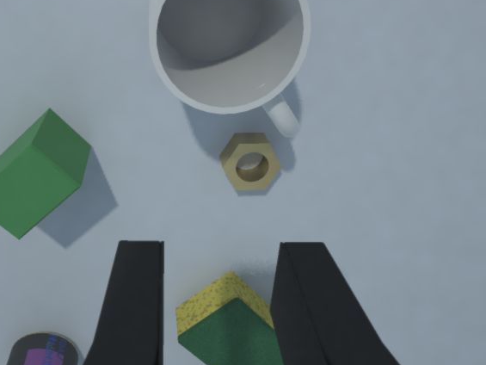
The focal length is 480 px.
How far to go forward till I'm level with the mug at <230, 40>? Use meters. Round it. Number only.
0.19
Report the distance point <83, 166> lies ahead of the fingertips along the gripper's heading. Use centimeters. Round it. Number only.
15
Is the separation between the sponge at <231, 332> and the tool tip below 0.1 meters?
no
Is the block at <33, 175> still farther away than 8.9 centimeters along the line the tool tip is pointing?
yes
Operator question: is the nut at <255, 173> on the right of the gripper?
yes
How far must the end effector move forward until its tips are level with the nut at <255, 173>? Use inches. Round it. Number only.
7
